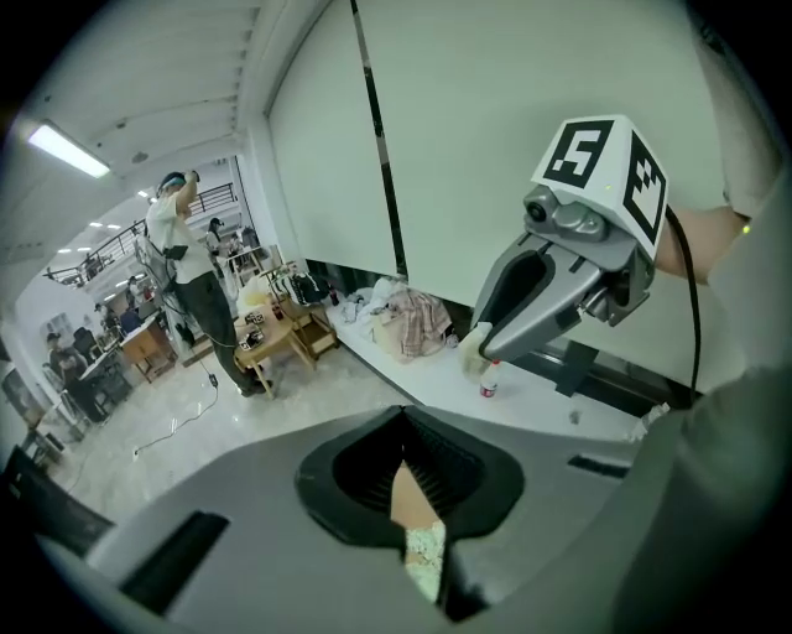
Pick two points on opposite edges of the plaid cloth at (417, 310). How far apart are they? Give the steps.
Actual span ~ 25.5 cm
Opposite edges: (411, 290), (427, 339)
Apparent span = sqrt((427 - 411)**2 + (339 - 290)**2) = 52 px
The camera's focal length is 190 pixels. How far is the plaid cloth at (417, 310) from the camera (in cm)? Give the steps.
Distance from the camera = focal length * actual span / apparent span = 190 * 25.5 / 52 = 93.2 cm
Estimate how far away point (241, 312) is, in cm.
230.1
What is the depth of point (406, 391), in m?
1.131
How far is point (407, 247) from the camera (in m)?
0.869
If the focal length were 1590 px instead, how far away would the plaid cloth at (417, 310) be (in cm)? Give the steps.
Distance from the camera = focal length * actual span / apparent span = 1590 * 25.5 / 52 = 779.7 cm
